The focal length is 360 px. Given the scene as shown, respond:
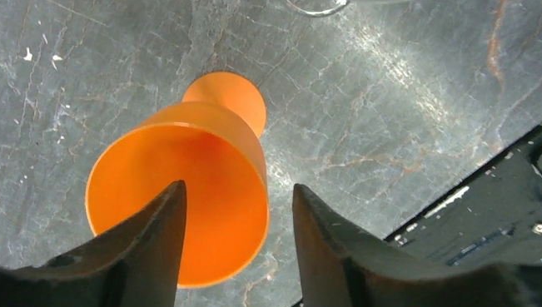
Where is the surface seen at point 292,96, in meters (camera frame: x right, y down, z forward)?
(0.018, -0.048, 0.306)

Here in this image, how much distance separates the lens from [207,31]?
0.935ft

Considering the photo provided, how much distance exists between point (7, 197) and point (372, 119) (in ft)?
1.17

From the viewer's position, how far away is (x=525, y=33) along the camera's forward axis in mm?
289

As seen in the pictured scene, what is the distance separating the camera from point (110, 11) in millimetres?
278

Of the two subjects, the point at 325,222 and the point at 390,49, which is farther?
the point at 390,49

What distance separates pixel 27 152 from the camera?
0.32 m

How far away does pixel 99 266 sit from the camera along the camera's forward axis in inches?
2.65

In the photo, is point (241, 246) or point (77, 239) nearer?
point (241, 246)

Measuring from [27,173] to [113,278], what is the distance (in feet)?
1.11

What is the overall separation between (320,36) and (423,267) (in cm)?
24.8

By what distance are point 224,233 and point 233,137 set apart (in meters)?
0.06

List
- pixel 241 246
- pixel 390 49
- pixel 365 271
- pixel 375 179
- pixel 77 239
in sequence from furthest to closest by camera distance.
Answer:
1. pixel 77 239
2. pixel 375 179
3. pixel 390 49
4. pixel 241 246
5. pixel 365 271

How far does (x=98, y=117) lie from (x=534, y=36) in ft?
1.20

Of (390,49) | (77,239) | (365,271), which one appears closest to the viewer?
(365,271)

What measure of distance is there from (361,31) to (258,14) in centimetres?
8.3

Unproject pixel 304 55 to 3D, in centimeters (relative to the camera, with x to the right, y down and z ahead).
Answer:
(2.6, -8.0, 29.3)

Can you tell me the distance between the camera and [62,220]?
1.146 ft

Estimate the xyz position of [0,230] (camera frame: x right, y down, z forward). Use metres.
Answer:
(-0.282, 0.081, 0.354)

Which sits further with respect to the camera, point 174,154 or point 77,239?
point 77,239

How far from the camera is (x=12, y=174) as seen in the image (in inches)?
13.00

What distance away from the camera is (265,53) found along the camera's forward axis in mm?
292

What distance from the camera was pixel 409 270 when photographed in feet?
0.22
